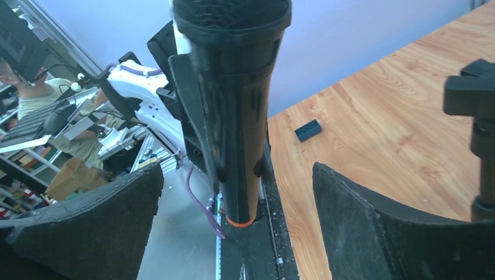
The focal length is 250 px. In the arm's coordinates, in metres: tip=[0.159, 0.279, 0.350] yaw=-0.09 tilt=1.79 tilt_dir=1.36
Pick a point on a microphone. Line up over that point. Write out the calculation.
Microphone: at (233, 116)
Spot straight below the gripper: below the image
Gap right in the image ≈ 0.016 m
Gap up in the image ≈ 0.004 m
Image right, in the arm's axes = (cos(yaw), sin(yaw)) = (cos(-0.09), sin(-0.09)) = (0.996, -0.090)
Image up, in the arm's axes = (-sin(yaw), cos(yaw)) = (0.090, 0.996)
Move = gap right · image right + gap up · image up = 0.016 · (0.996, -0.090) + 0.004 · (0.090, 0.996) = (0.016, 0.003) m
Goal = tip + move = (0.159, 0.279) + (0.016, 0.003) = (0.175, 0.282) m
Length of the move = √(0.016² + 0.003²) = 0.016 m
Already lined up (within 0.02 m)? 0.016 < 0.02, so yes
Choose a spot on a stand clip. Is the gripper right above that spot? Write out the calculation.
Stand clip: at (475, 99)
Spot straight below the gripper: below the image
Gap right in the image ≈ 0.152 m
Gap up in the image ≈ 0.041 m
Image right, in the arm's axes = (cos(yaw), sin(yaw)) = (cos(-0.09), sin(-0.09)) = (0.996, -0.090)
Image up, in the arm's axes = (-sin(yaw), cos(yaw)) = (0.090, 0.996)
Move = gap right · image right + gap up · image up = 0.152 · (0.996, -0.090) + 0.041 · (0.090, 0.996) = (0.155, 0.027) m
Goal = tip + move = (0.159, 0.279) + (0.155, 0.027) = (0.314, 0.306) m
Length of the move = √(0.155² + 0.027²) = 0.157 m
Lined up (within 0.02 m)? 0.157 ≥ 0.02, so no
